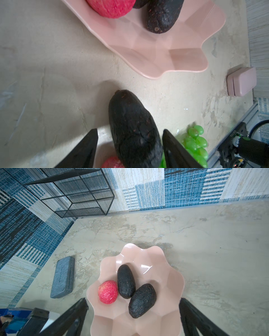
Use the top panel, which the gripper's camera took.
In the pointing direction, the distance still to close between the jaws and the avocado at (127, 116) is 14 mm.
The sideways and vertical offset from the gripper's axis to the avocado at (127, 116) is 1 mm left and 10 mm up.
